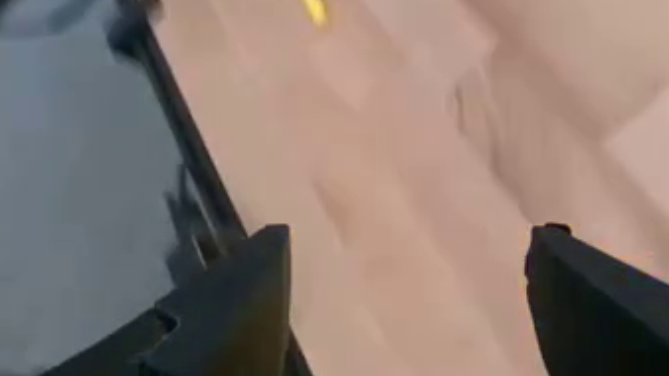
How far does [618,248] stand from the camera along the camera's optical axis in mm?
295

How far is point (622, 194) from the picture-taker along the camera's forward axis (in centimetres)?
29.9

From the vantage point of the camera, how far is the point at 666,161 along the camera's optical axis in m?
0.291

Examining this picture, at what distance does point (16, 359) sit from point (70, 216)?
423 millimetres

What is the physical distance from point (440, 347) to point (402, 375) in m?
0.026

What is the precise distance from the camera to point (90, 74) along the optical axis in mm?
1979

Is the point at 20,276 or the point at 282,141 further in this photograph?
the point at 20,276

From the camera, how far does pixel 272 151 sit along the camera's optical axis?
42.0 cm

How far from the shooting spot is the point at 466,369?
32.3 centimetres

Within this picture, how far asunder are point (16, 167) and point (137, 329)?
2262 mm

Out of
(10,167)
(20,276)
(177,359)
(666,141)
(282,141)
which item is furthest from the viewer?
(10,167)

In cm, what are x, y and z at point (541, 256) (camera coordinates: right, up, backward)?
(3.2, -1.0, -10.0)

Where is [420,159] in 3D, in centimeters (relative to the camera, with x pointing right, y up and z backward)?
(4.9, 1.7, -36.0)

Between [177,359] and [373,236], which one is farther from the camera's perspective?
[373,236]

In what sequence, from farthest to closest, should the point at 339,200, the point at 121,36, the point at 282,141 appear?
the point at 121,36 > the point at 282,141 > the point at 339,200

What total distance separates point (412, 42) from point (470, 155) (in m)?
0.082

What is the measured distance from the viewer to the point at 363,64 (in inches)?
15.53

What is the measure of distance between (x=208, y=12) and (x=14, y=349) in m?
1.725

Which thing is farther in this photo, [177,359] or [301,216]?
[301,216]

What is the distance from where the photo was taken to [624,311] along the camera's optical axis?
0.075 m

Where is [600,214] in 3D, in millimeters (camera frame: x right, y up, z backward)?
(126, -12, -302)

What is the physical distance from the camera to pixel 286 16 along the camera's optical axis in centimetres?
43.8

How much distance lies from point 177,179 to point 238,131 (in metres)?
0.053
